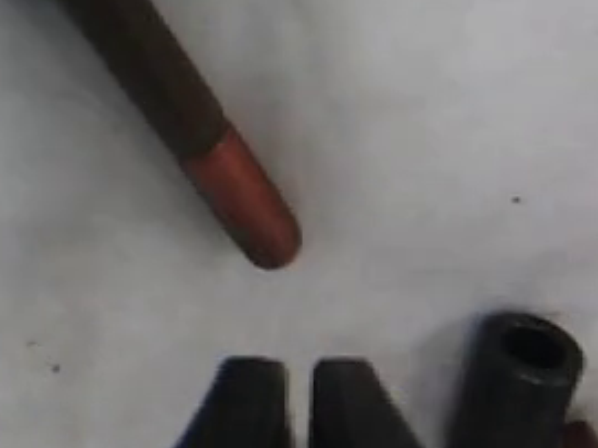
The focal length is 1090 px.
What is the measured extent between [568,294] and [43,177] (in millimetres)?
97

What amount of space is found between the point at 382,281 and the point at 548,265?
3.1 cm

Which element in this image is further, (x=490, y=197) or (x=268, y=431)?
(x=490, y=197)

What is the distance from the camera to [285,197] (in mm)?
169

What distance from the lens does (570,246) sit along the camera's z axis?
19.2 cm

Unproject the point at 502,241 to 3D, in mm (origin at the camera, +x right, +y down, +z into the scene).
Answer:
(35, 3, 187)

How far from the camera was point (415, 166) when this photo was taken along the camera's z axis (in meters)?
0.172

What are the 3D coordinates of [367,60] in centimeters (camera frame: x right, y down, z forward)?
(1.0, -2.4, 15.8)

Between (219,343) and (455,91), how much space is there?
0.058 m

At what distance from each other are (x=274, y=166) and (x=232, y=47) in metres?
0.022

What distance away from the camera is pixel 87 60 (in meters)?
0.147

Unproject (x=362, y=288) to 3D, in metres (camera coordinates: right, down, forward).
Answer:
(0.011, 0.011, 0.185)

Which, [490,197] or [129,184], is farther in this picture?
[490,197]

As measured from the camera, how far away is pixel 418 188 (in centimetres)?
17.5

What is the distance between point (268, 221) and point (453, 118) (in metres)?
0.034

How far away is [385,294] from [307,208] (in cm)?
2.5

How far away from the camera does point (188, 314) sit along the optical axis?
17.8 cm

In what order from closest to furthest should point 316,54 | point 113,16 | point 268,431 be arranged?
point 268,431
point 113,16
point 316,54

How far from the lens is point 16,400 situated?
0.179 meters

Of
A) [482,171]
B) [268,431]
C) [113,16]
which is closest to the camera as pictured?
[268,431]

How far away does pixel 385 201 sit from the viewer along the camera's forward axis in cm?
17.5

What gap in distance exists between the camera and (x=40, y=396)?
0.591 feet

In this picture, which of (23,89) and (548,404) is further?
(548,404)
